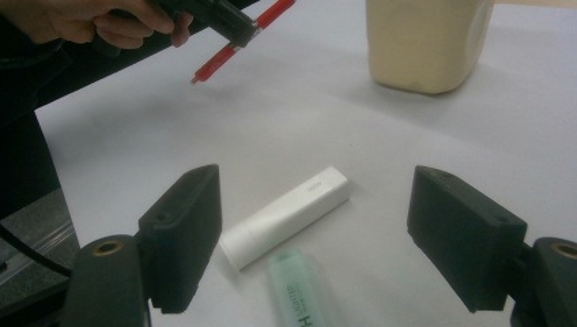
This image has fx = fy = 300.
Quick one: depth of the white tube?
180 millimeters
Not the length, the width: how wide is the white tube?
24 millimeters
